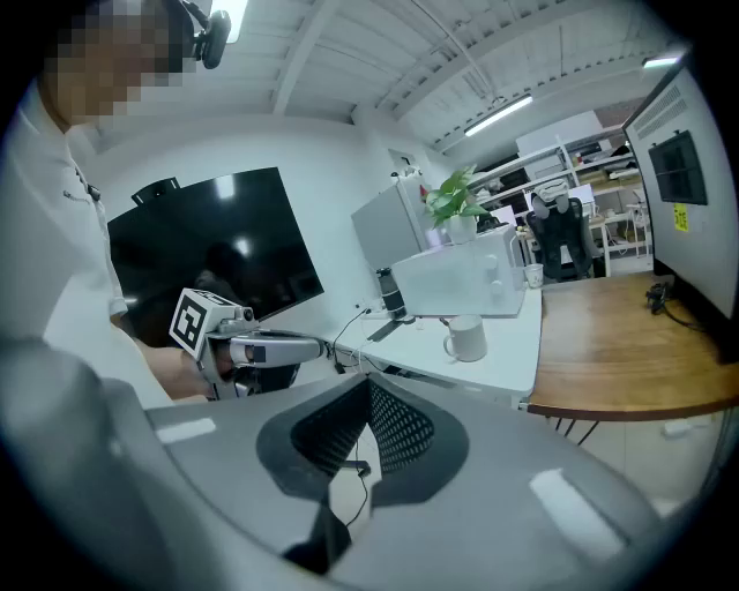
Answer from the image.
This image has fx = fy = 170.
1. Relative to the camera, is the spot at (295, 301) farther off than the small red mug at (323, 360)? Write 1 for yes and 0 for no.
Not visible.
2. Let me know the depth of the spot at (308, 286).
79.0 centimetres.
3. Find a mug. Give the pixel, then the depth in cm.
(468, 339), 35.8 centimetres
